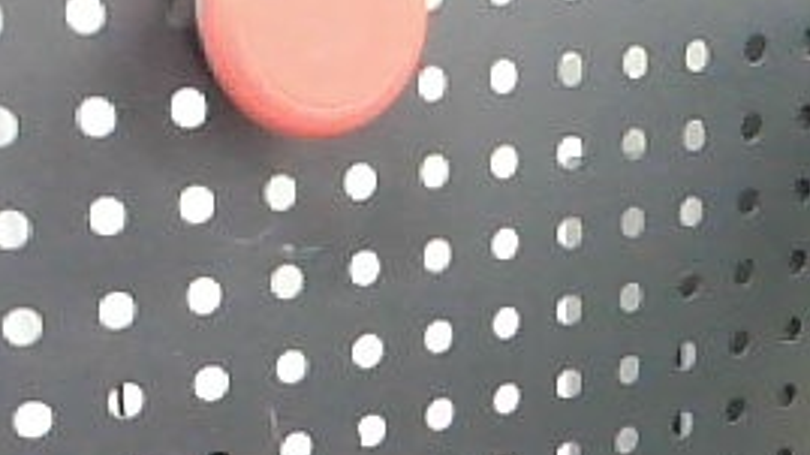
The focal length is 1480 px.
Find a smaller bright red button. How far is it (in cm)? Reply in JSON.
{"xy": [311, 1], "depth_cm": 23.1}
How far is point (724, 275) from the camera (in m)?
0.321
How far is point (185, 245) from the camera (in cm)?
25.1
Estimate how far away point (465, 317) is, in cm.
28.6
